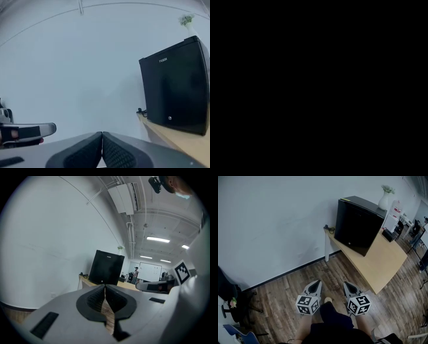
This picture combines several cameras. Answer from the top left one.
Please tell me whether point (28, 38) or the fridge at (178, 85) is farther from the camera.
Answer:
Point (28, 38)
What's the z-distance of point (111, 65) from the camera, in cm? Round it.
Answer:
93cm
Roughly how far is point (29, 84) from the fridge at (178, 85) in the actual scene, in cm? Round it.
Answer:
145cm
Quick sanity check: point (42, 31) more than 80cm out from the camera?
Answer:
Yes
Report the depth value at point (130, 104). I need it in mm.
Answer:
907mm
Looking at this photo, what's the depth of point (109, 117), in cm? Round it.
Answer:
90cm
